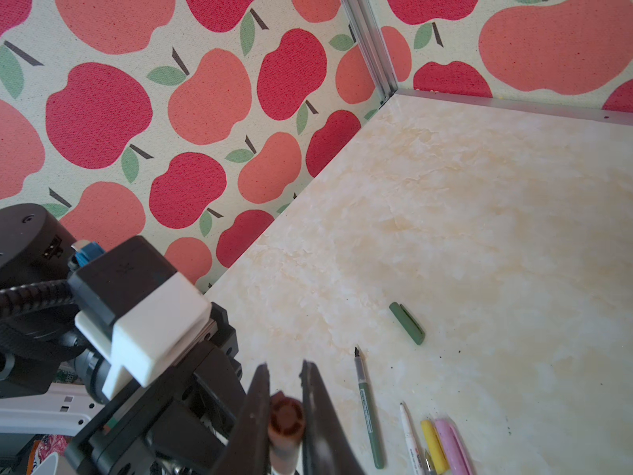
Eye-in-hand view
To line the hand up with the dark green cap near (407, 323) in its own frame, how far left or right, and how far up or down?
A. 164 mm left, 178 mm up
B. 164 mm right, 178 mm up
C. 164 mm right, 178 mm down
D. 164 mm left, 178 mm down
C

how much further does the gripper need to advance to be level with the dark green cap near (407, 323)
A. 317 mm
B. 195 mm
B

